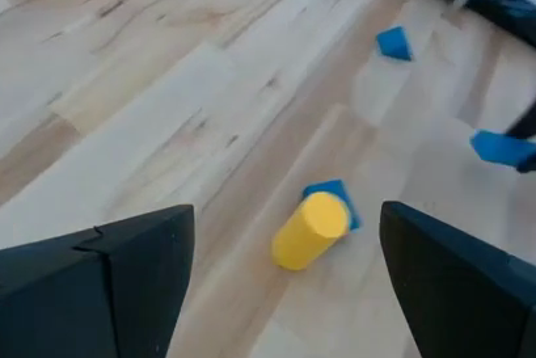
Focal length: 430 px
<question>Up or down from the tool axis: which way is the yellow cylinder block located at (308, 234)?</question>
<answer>Down</answer>
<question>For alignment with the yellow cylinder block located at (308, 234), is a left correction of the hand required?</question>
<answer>No</answer>
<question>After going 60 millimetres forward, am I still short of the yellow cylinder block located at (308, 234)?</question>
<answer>Yes</answer>
